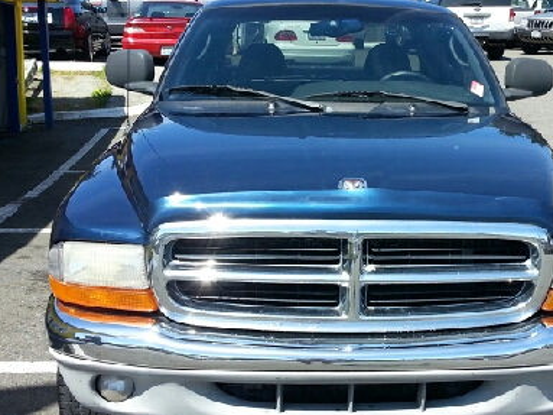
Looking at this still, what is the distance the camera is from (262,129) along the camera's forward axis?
142 inches

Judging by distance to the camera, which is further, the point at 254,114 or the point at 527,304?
the point at 254,114

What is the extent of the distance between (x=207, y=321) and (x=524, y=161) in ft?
4.37

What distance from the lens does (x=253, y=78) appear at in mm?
4305

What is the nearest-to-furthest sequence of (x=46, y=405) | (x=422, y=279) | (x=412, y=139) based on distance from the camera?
(x=422, y=279) < (x=412, y=139) < (x=46, y=405)

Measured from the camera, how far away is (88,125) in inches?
562

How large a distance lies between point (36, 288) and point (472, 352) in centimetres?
383

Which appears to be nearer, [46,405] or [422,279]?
[422,279]

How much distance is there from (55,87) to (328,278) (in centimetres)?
1598

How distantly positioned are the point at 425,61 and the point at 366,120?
87 cm

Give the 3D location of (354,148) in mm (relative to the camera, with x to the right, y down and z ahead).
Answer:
(287, -218, 3291)

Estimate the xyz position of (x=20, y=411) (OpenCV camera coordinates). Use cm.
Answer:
(-111, 89, 404)

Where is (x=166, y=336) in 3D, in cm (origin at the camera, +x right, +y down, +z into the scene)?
(-34, 40, 283)

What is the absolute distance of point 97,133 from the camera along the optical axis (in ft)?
43.8

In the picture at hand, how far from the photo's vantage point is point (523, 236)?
2.82 meters

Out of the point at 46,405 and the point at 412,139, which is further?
the point at 46,405

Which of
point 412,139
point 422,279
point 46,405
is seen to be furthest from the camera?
point 46,405

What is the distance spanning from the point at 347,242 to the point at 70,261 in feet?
2.99

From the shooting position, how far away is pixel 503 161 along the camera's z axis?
128 inches

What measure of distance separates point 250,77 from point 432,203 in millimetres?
1703

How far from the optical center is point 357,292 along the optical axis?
2.82 metres

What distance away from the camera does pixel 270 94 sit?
410 cm

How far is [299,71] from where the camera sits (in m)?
4.36
